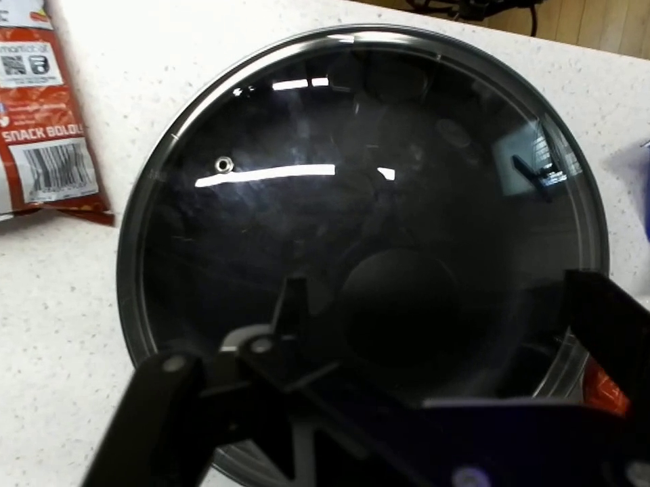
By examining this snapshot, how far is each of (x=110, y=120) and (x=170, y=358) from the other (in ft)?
0.820

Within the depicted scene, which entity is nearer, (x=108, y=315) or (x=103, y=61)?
(x=103, y=61)

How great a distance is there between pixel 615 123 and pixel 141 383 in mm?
362

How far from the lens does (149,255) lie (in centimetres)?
27.4

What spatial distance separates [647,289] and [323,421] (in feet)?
1.213

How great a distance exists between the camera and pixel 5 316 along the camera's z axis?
1.069ft

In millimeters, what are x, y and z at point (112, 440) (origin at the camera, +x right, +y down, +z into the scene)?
(-36, 33, 85)

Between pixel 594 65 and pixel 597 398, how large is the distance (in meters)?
0.232

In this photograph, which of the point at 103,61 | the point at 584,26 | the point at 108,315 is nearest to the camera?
the point at 103,61

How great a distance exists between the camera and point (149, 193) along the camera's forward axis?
263mm

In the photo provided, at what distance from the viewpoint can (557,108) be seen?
0.337 meters

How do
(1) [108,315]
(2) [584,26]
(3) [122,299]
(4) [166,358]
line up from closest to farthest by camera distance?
(4) [166,358]
(3) [122,299]
(1) [108,315]
(2) [584,26]

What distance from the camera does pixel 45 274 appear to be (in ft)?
1.064

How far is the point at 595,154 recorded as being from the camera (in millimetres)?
345

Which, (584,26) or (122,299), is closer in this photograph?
(122,299)

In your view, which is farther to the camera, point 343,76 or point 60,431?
point 60,431

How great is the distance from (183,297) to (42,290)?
11.0 cm

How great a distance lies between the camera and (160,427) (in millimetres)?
88

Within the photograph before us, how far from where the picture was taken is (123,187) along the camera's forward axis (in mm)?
320

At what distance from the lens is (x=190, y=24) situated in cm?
30.9

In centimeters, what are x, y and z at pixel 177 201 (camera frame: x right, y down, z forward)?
(-8.0, -2.3, 27.2)

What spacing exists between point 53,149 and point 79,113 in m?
0.036

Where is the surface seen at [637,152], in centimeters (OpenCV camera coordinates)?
(22.6, -6.6, 34.7)
